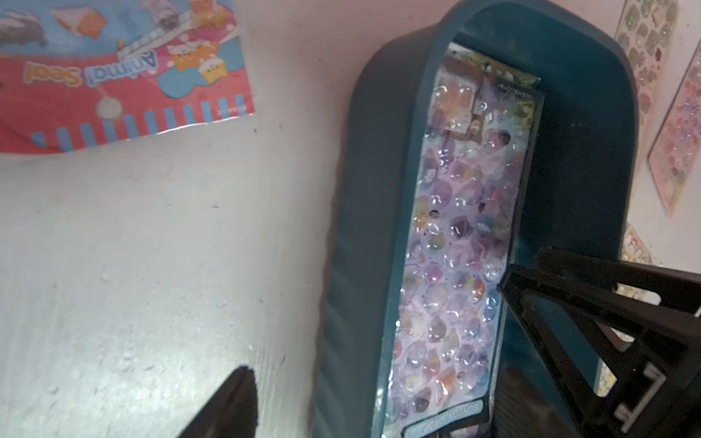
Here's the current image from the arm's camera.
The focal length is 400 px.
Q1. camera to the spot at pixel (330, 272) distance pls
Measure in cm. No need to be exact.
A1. Approx. 20 cm

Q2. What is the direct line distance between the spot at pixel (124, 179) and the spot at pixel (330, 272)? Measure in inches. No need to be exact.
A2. Approx. 4 in

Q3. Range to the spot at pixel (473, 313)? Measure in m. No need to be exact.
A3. Approx. 0.23 m

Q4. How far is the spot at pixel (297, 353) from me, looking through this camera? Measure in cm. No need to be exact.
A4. Approx. 20 cm

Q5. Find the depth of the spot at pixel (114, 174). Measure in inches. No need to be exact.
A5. Approx. 6 in

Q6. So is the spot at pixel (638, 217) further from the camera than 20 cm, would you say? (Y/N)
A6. Y

